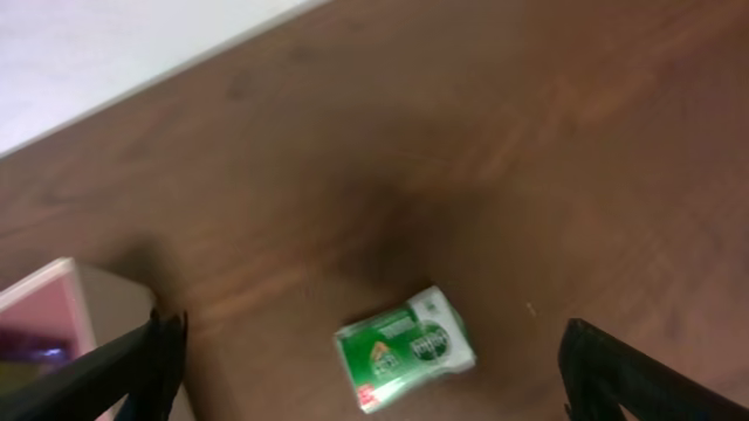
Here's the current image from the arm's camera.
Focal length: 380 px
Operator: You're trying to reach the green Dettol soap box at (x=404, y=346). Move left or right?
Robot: I'm going with right.
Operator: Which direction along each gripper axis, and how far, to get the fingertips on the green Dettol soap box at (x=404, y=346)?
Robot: It's 23 millimetres to the right, 128 millimetres down and 130 millimetres forward in the gripper's frame.
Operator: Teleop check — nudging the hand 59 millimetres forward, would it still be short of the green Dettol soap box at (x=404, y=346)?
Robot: Yes
